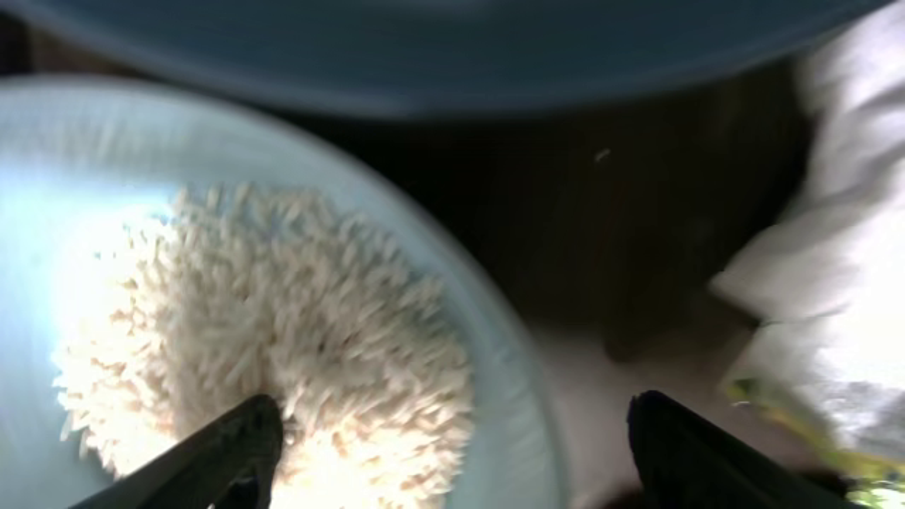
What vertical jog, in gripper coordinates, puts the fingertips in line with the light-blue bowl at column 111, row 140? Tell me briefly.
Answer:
The gripper should go 5.4 cm up.
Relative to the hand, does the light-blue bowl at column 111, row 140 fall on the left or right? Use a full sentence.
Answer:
To grasp the light-blue bowl at column 111, row 140, the jaws have to slide left.
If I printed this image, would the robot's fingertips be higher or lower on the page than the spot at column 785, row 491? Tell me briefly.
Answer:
In the image, the robot's fingertips appear higher than the spot at column 785, row 491.
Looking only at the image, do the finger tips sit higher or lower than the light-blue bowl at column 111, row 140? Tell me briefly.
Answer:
The finger tips are lower in the image.
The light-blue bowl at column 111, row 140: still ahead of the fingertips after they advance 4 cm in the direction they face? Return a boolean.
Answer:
false
